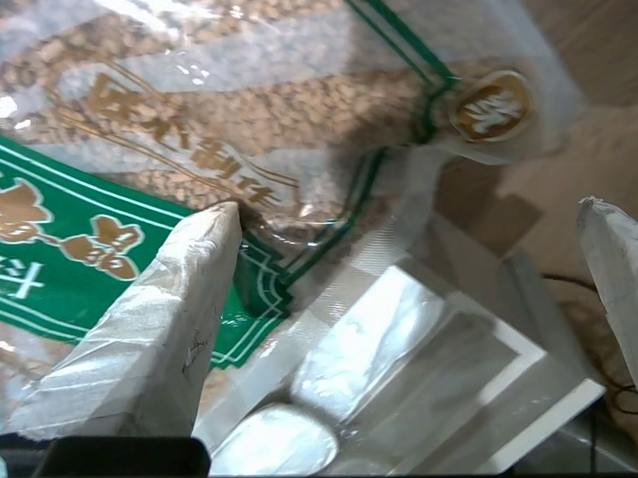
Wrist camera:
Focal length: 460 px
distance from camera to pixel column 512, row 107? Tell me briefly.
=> The estimated depth of pixel column 512, row 107 from the camera is 9.7 centimetres.
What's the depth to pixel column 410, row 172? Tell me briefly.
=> The depth of pixel column 410, row 172 is 11.1 centimetres.
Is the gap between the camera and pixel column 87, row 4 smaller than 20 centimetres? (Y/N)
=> Y.
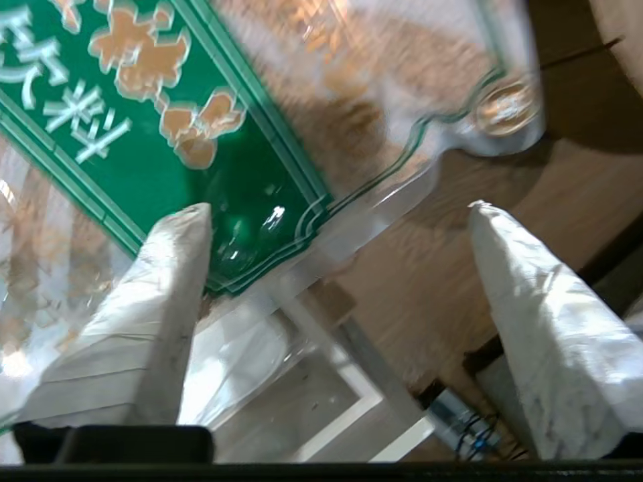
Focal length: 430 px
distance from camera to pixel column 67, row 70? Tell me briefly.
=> The estimated depth of pixel column 67, row 70 from the camera is 10.6 centimetres.
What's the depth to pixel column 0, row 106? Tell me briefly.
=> The depth of pixel column 0, row 106 is 10.6 centimetres.
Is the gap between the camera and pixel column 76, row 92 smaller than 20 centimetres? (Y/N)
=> Y.
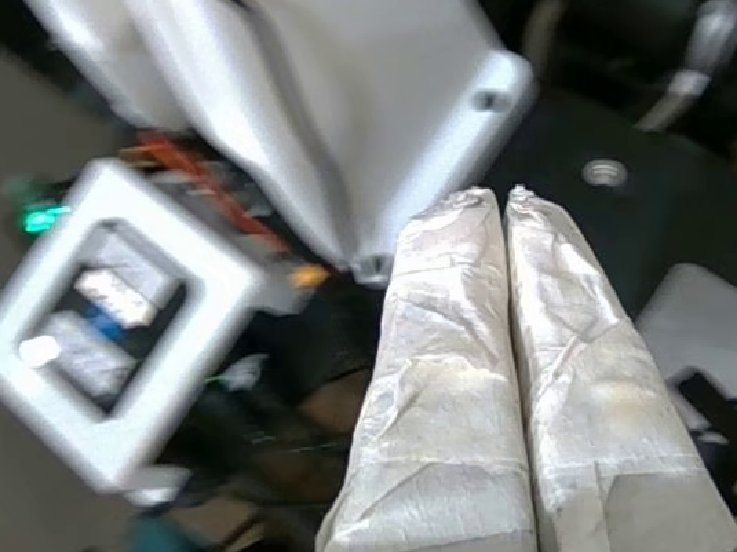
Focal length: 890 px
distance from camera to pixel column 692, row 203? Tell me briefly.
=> The estimated depth of pixel column 692, row 203 from the camera is 39.9 centimetres.
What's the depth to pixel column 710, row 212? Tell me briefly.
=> The depth of pixel column 710, row 212 is 39.5 centimetres.
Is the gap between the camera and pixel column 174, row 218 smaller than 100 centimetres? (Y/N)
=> Y.
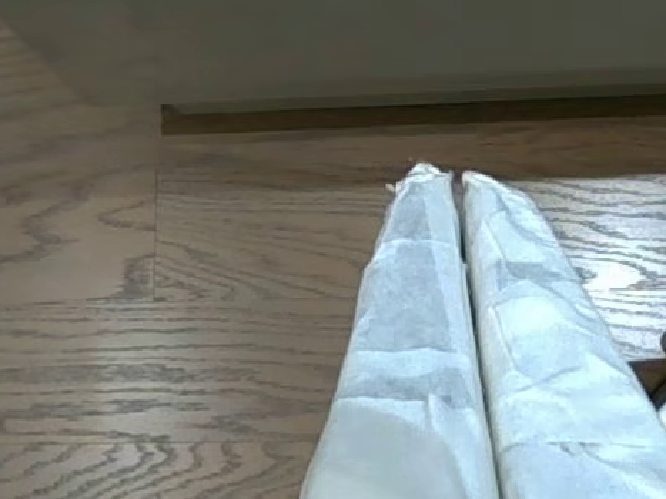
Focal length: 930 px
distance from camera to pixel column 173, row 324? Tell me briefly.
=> The estimated depth of pixel column 173, row 324 from the camera is 86.0 centimetres.
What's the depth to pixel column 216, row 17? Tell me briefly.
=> The depth of pixel column 216, row 17 is 67.0 centimetres.
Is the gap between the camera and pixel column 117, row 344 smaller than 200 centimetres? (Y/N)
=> Y.
